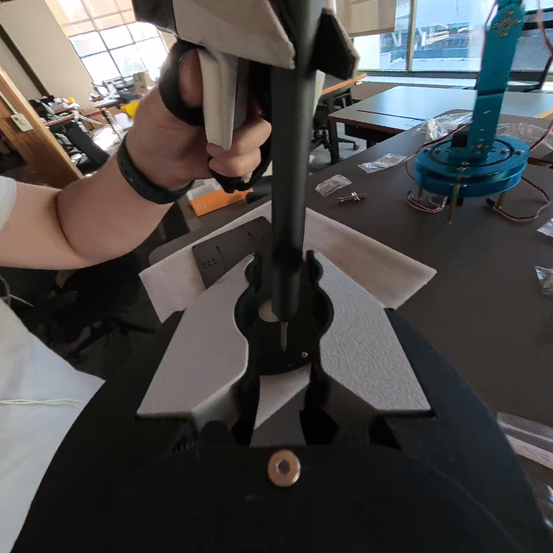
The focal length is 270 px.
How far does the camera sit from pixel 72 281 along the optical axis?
5.204ft

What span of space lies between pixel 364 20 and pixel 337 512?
517.2 centimetres

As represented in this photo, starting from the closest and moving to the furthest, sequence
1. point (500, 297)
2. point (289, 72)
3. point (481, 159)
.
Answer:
point (289, 72)
point (500, 297)
point (481, 159)

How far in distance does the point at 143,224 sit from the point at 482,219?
0.425 m

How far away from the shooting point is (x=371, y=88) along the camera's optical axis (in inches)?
134.82

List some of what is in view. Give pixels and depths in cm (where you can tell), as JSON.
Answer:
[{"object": "screwdriver", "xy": [289, 164], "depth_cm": 11.1}, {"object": "round black plate", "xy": [290, 351]}]

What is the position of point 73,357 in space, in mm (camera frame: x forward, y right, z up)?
(1761, -1257, -511)

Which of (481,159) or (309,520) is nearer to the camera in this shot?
(309,520)

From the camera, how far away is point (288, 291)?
0.149 m

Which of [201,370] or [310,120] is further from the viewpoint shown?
[310,120]

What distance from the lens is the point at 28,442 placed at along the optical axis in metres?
0.222

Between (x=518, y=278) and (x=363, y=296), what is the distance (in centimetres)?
28.0

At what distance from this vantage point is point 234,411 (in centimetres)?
7.2

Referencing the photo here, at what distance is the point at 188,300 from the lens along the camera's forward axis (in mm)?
363

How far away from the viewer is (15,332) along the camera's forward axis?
26.2 centimetres

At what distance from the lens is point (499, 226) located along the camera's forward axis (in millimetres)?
328

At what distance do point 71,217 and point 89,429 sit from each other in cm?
34.2

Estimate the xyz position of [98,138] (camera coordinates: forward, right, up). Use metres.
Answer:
(5.188, -3.229, 2.518)
